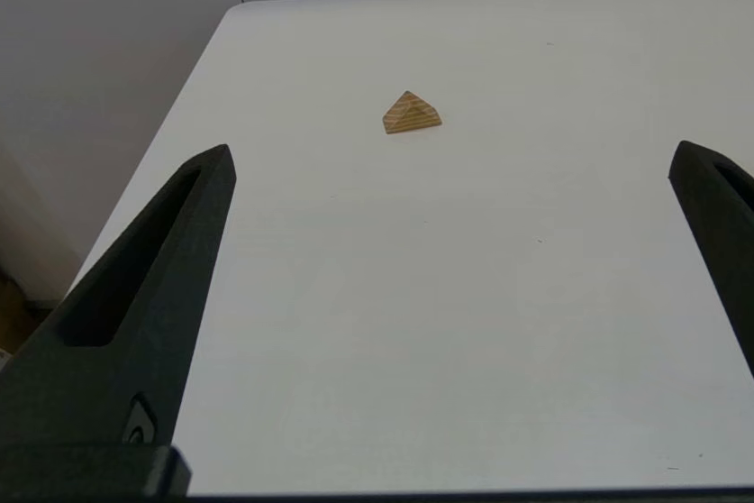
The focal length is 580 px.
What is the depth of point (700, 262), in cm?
37.4
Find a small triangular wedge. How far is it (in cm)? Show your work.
Position in the image: (410, 114)
Endpoints: (383, 116), (432, 107)
Size in pixels = √((432 - 383)² + (116 - 107)²) = 50 px
Physical size ≈ 4.2 cm
Distance = focal length · physical size / size in pixels = 580 · 4.2 / 50 = 48.7 cm
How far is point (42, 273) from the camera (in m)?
1.19
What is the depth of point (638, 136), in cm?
47.6
